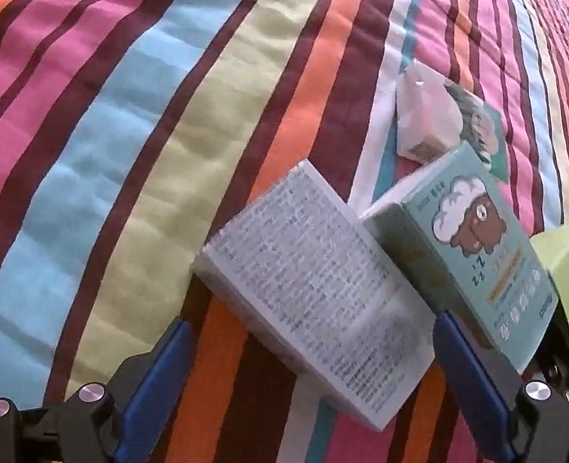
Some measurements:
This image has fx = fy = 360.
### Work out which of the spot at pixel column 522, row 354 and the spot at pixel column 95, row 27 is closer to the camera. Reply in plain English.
the spot at pixel column 522, row 354

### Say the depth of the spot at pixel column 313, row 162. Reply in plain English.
Maybe 14.9 cm.

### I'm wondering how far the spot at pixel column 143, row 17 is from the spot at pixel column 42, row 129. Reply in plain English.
7.1 cm

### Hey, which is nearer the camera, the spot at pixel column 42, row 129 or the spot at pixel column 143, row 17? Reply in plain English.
The spot at pixel column 42, row 129 is in front.

